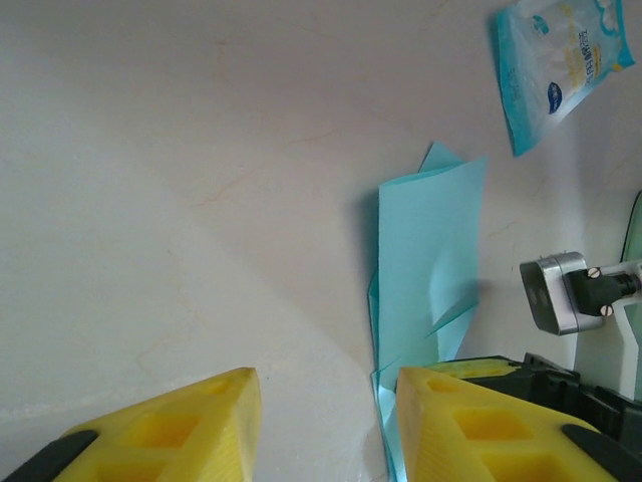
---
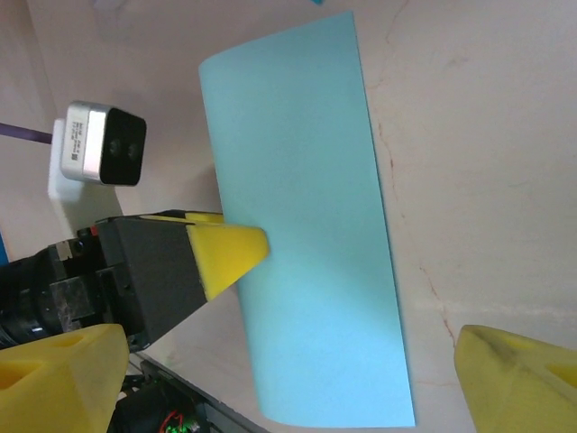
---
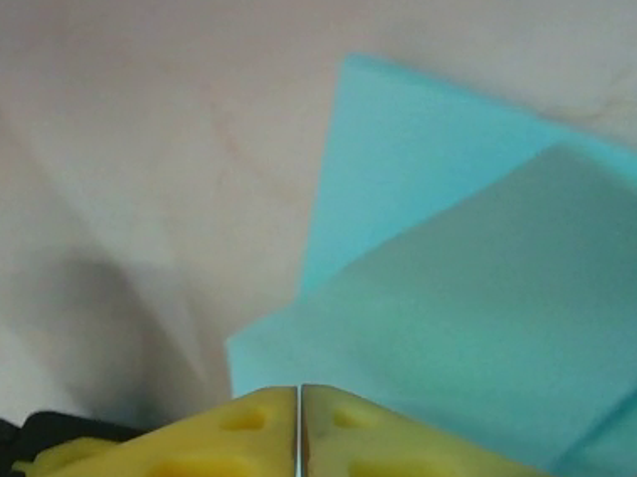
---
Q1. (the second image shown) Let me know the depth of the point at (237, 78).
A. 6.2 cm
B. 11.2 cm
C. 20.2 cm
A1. C

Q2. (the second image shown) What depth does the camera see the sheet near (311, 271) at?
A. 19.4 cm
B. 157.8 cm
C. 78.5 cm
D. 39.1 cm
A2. A

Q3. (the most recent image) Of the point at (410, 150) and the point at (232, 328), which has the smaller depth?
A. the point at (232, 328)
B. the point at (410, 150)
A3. B

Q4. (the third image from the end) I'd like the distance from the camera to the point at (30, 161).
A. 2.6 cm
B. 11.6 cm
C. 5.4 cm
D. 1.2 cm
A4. B

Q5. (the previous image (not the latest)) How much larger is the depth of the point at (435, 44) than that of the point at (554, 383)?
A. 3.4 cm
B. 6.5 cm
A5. B

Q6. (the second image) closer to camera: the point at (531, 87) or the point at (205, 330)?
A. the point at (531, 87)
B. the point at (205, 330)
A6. A

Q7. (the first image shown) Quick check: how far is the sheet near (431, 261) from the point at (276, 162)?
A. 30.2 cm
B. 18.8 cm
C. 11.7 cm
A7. C

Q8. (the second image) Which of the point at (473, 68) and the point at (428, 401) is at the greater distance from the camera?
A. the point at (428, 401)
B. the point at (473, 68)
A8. A

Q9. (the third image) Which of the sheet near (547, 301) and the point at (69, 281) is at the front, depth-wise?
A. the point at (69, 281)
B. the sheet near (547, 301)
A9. B

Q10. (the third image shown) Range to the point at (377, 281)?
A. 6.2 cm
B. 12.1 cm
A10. B

